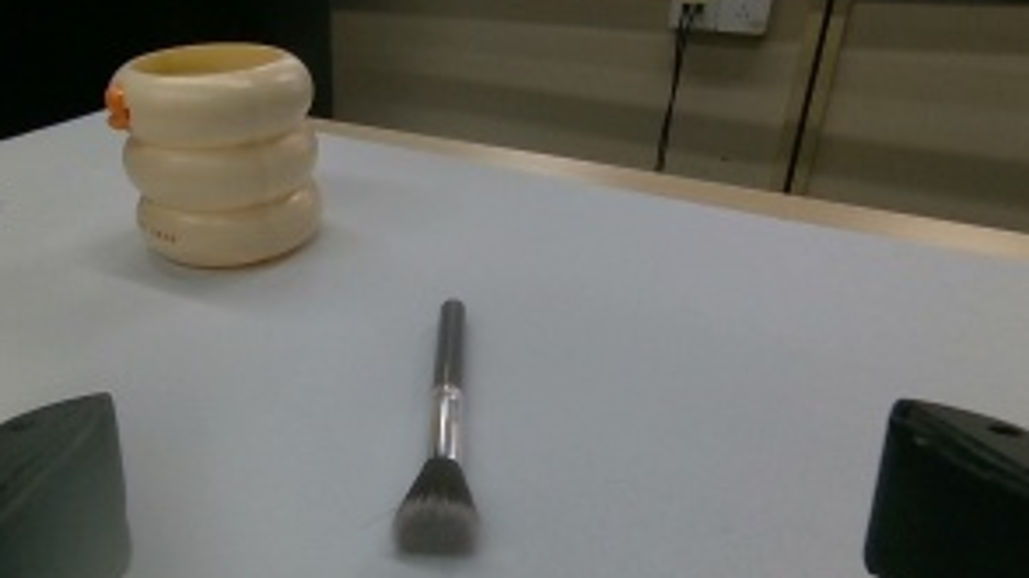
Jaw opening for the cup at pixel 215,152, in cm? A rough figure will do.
10
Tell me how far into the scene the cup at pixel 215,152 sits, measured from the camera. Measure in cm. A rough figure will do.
37
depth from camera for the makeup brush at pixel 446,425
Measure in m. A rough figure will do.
0.27
